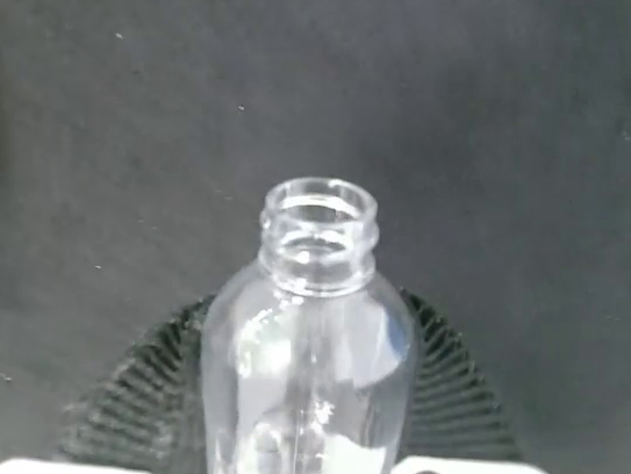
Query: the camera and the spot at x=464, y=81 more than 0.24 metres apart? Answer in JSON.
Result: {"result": false}
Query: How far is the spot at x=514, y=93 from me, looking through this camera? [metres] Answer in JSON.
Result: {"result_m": 0.19}
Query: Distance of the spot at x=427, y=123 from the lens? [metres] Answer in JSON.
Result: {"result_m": 0.19}
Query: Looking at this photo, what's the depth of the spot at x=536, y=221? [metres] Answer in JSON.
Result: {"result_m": 0.20}
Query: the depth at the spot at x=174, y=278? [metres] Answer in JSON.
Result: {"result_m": 0.19}
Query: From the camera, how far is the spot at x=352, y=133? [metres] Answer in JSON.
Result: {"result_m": 0.19}
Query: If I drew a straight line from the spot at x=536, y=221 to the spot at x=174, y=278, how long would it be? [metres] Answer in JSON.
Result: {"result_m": 0.13}
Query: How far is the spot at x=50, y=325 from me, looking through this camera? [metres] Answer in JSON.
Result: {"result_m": 0.19}
